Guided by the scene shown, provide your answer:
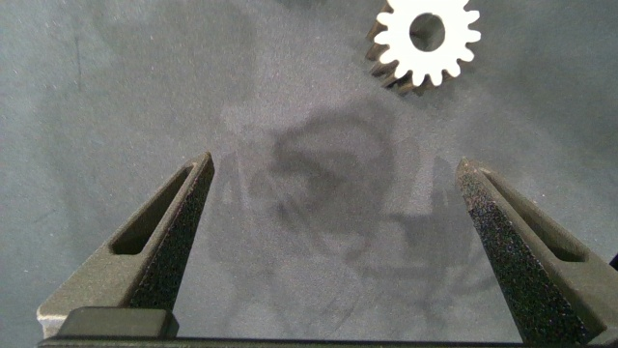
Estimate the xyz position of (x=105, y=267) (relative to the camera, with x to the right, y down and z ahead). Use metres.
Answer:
(-0.047, 0.022, 0.071)

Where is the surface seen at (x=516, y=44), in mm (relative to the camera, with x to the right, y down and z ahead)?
(101, -63, 151)

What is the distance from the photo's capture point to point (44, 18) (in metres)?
0.15

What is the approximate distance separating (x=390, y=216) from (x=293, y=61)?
0.09 metres

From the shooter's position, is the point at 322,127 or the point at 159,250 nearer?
the point at 159,250

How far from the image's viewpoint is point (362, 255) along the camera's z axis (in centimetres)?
16.5

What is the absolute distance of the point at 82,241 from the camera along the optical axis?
0.16 metres

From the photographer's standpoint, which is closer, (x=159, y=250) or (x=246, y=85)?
(x=159, y=250)

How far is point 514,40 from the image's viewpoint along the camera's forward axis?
0.15 m

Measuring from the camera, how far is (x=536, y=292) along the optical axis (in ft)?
0.26

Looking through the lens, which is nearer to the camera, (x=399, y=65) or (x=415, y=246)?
(x=399, y=65)

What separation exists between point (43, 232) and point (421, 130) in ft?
0.66

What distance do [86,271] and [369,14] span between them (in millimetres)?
149

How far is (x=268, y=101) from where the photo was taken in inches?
6.06

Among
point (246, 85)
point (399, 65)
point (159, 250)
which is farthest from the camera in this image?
point (246, 85)

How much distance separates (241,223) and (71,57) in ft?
0.38

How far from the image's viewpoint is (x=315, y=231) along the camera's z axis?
16.3cm

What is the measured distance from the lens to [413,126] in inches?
6.16

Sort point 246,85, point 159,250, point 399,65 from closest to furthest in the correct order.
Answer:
point 159,250, point 399,65, point 246,85

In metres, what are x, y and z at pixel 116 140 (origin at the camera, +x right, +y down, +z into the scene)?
(-0.096, -0.016, 0.155)

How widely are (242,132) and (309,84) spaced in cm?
4.1

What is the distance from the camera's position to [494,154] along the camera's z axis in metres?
0.16
